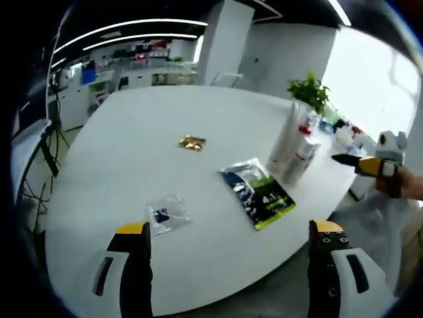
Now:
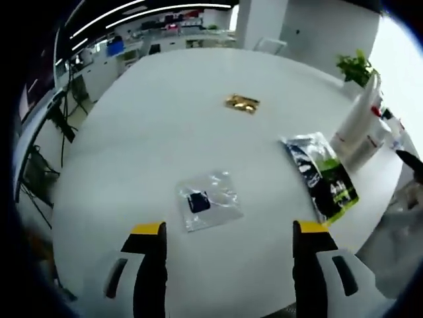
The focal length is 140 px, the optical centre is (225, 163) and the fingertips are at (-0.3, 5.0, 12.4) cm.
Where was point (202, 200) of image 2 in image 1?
[164, 214]
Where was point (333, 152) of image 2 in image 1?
[268, 172]
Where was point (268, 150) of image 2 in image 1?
[210, 179]
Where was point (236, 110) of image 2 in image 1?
[187, 150]
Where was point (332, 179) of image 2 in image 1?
[266, 193]
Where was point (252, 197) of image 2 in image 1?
[199, 213]
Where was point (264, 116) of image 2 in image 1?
[209, 152]
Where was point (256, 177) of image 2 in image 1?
[200, 198]
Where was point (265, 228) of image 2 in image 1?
[209, 232]
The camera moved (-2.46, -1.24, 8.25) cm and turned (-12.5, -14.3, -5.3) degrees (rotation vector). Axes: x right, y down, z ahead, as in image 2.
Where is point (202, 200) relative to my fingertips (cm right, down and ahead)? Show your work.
Same point in image 1: (164, 214)
Lens distortion: too large to triangulate
Estimated depth ≈ 15.3 cm
Right of the camera ≈ -2.6 cm
Down from the camera ≈ 4.2 cm
Offset = (right, down, depth) − fingertips = (-2.6, 4.2, 15.3) − (-0.3, 5.0, 12.4) = (-2.3, -0.8, 2.9) cm
Between the fingers? no
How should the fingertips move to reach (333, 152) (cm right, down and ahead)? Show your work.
Same point in image 1: (268, 172)
Lens distortion: too large to triangulate
Estimated depth ≈ 21.6 cm
Right of the camera ≈ 21.3 cm
Down from the camera ≈ -2.2 cm
Offset = (right, down, depth) − fingertips = (21.3, -2.2, 21.6) − (-0.3, 5.0, 12.4) = (21.6, -7.2, 9.2) cm
Between the fingers? no
